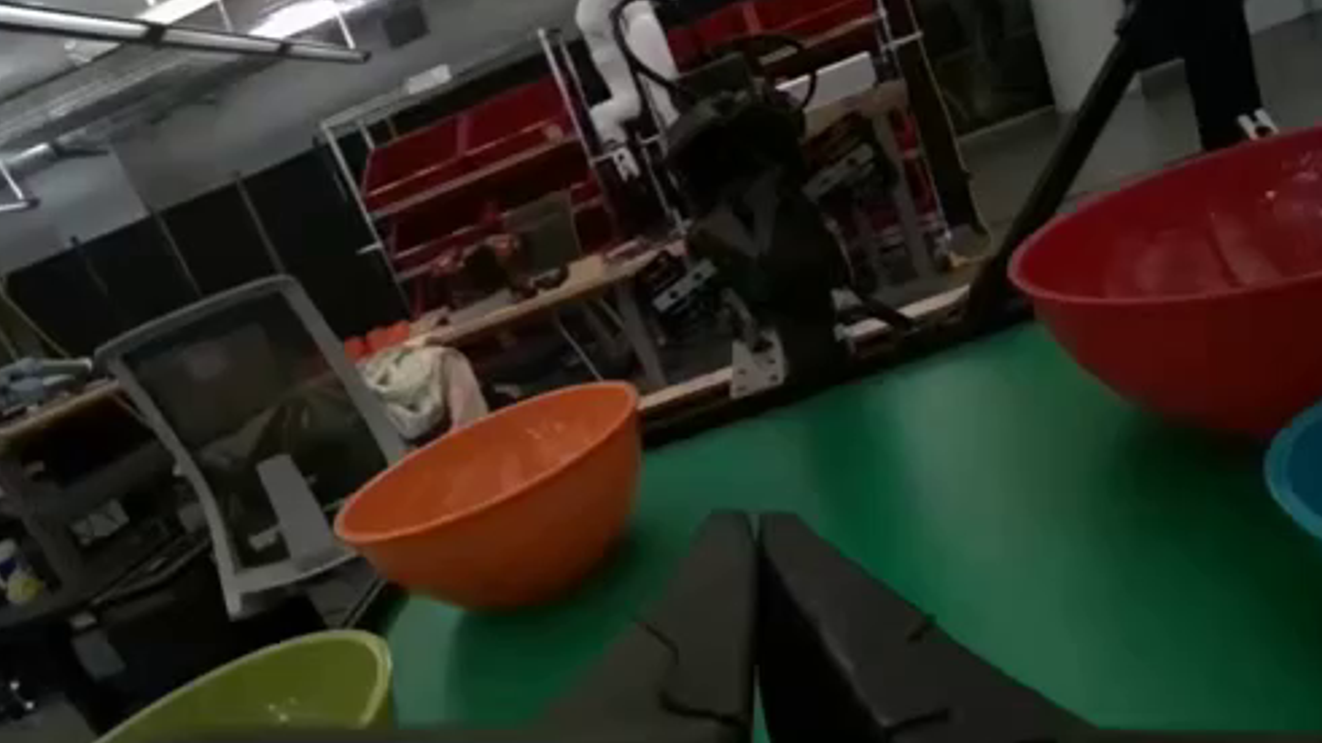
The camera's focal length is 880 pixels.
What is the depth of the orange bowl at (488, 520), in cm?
55.1
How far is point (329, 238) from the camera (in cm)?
450.6
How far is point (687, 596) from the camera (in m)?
0.080
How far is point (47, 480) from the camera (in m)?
3.474
